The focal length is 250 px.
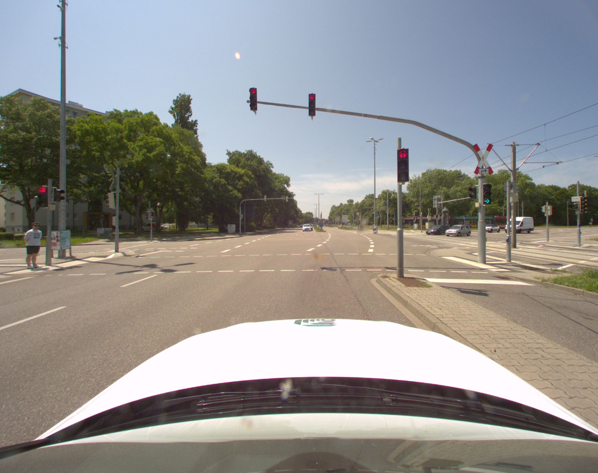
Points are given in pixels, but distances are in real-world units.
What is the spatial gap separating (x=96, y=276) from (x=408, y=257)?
1165 cm

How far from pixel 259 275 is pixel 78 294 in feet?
13.6

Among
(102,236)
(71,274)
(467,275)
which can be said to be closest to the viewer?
(467,275)

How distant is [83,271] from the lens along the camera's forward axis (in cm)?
932

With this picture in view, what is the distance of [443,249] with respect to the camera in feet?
49.6

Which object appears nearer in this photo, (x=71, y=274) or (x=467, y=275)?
(x=467, y=275)

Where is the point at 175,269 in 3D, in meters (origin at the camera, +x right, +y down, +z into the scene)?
(-4.24, 1.10, 9.06)

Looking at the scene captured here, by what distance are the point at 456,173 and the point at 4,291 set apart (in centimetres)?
9198

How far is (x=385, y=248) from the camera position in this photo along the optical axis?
51.3 ft

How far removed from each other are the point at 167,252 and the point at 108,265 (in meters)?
4.71

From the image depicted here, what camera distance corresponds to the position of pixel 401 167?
5.98 metres

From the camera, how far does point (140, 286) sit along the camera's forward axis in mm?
6696

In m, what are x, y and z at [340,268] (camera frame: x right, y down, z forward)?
(1.42, 1.05, 8.62)

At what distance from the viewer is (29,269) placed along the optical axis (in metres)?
10.1

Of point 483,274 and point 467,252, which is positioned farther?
point 467,252

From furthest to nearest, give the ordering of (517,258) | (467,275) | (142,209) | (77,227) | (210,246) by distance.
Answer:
(77,227) > (142,209) > (210,246) > (517,258) > (467,275)

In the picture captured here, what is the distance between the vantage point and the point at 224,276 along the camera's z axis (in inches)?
296

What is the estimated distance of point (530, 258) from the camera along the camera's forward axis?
11668mm

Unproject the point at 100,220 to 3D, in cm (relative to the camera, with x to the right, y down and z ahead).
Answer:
(-4004, -340, 5319)

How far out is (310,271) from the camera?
26.7 feet

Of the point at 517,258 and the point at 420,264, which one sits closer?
the point at 420,264

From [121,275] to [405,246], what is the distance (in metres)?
15.5

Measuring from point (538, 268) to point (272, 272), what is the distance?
967 centimetres
